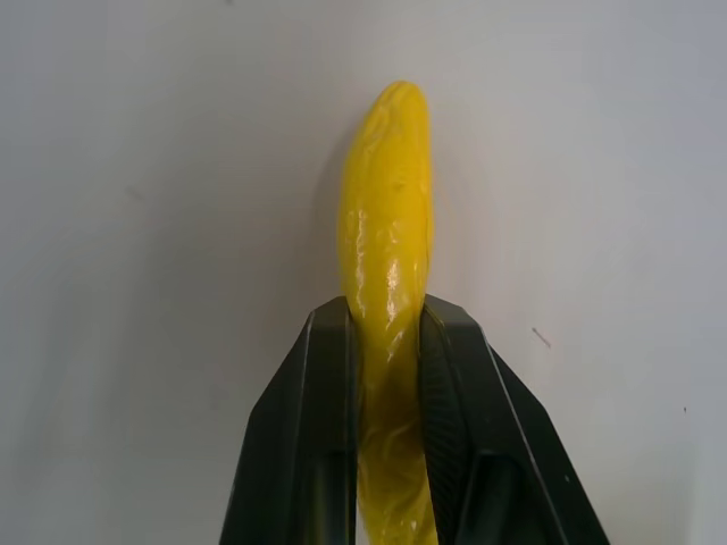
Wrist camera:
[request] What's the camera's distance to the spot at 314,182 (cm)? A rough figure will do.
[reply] 12
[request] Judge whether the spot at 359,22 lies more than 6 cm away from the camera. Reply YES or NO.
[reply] YES.
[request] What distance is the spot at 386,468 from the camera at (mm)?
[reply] 81
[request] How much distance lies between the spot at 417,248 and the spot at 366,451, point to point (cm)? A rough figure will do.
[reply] 4
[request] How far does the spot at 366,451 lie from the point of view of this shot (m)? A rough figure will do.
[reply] 0.08
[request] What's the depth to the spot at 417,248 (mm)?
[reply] 85
